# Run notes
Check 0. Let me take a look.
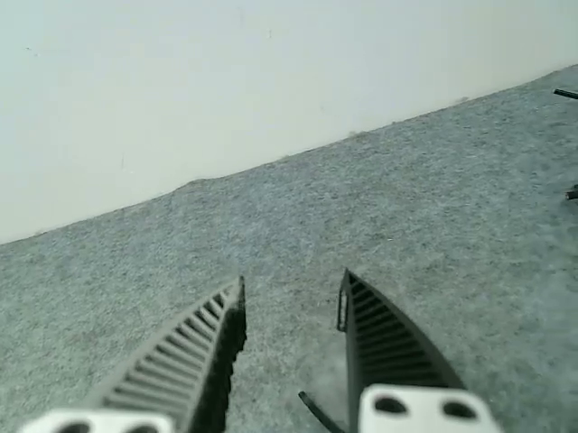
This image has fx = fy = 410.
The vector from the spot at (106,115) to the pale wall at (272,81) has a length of 17.2 centimetres.
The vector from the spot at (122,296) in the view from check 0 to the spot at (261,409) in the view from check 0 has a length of 17.2 centimetres.
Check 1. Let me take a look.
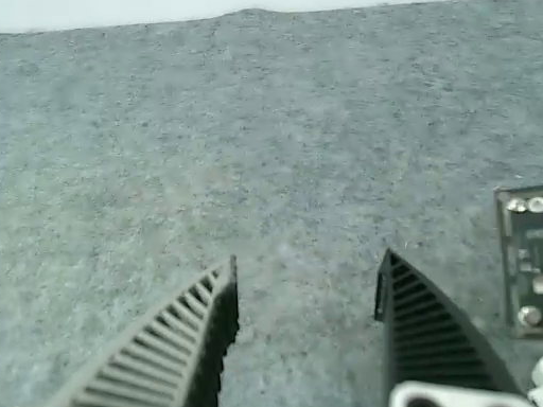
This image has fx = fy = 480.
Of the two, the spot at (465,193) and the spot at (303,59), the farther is the spot at (303,59).
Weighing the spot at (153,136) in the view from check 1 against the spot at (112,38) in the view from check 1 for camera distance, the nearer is the spot at (153,136) in the view from check 1.
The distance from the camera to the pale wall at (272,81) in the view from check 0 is 41.3 centimetres.
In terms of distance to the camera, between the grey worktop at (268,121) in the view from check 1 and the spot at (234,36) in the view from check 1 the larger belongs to the spot at (234,36) in the view from check 1.
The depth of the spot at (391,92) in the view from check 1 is 29.9 centimetres.
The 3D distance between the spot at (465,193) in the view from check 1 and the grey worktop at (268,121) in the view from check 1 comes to 12.4 centimetres.
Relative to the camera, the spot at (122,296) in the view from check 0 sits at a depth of 33.8 centimetres.
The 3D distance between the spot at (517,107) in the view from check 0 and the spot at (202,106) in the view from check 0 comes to 31.4 centimetres.
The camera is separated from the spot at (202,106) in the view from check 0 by 41.9 centimetres.
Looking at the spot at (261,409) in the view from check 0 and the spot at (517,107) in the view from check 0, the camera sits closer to the spot at (261,409) in the view from check 0.
